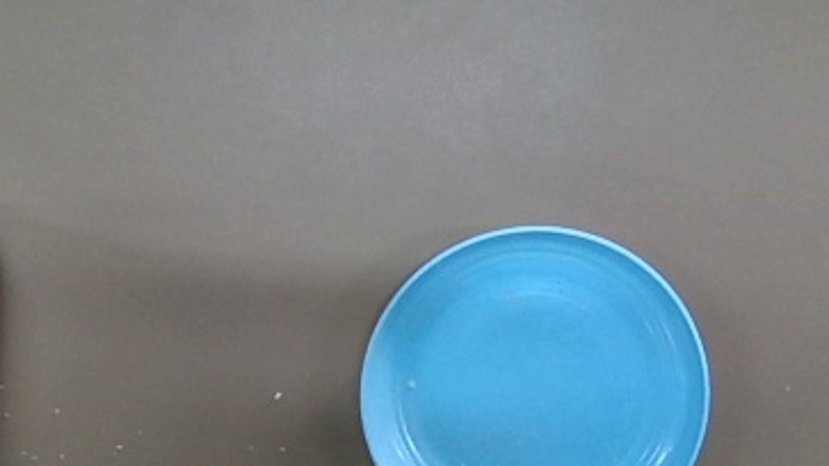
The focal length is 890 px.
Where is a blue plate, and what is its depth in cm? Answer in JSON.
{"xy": [535, 382], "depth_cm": 52.4}
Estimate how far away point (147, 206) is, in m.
0.517
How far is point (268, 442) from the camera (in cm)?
53.7
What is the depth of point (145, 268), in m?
0.522
